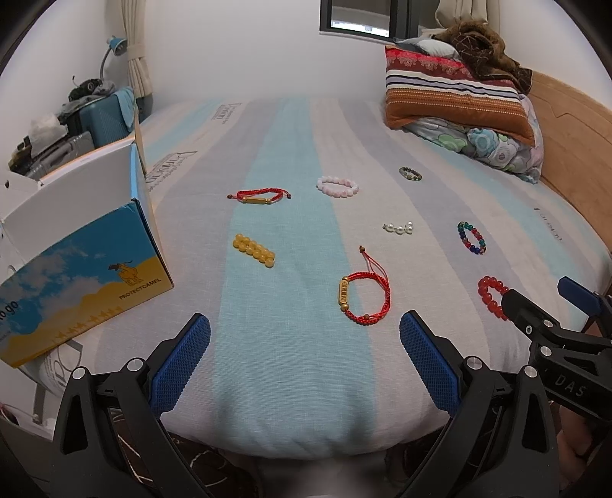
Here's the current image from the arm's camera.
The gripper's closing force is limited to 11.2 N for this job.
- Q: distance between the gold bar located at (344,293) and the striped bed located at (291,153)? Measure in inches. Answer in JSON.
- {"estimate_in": 16.1}
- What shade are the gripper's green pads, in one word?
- Blue
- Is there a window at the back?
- Yes, there is.
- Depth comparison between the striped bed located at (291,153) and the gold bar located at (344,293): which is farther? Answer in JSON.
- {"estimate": "striped bed"}
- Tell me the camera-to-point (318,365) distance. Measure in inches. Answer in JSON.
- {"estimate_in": 7.5}
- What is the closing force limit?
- 11.2 N
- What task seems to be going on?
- Grippers seem to be handling or sorting bracelets laid out on a bed.
